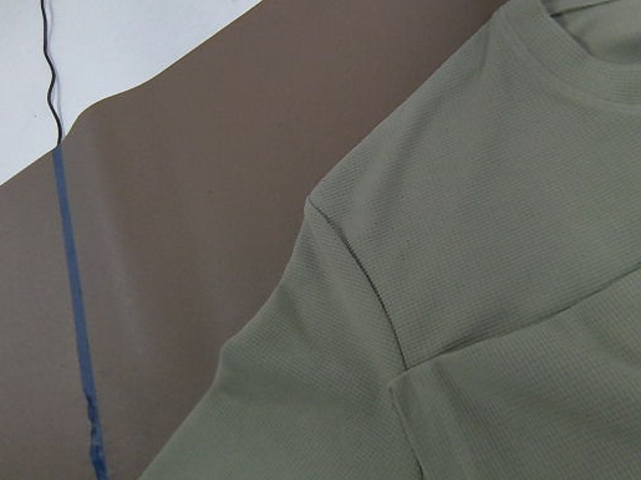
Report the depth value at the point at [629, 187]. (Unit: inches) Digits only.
9.9
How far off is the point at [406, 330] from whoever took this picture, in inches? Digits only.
11.2
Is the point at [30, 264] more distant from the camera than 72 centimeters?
no
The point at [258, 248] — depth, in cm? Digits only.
34.2
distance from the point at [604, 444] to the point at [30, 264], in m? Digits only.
0.392
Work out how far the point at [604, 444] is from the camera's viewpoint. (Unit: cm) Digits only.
22.8
